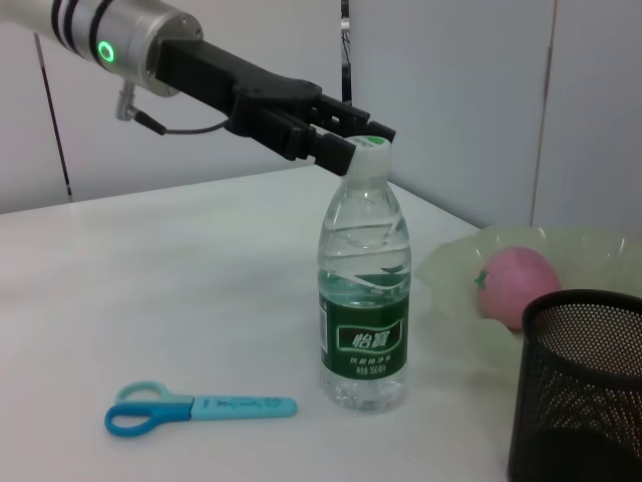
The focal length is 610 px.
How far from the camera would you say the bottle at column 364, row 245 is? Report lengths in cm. approx. 36.0 centimeters
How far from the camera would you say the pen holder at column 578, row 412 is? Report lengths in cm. approx. 28.5 centimeters
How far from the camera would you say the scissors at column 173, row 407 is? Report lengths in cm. approx. 40.4 centimeters
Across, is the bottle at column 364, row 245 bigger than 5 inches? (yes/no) no
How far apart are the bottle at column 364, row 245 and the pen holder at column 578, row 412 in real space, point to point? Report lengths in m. approx. 0.143 meters
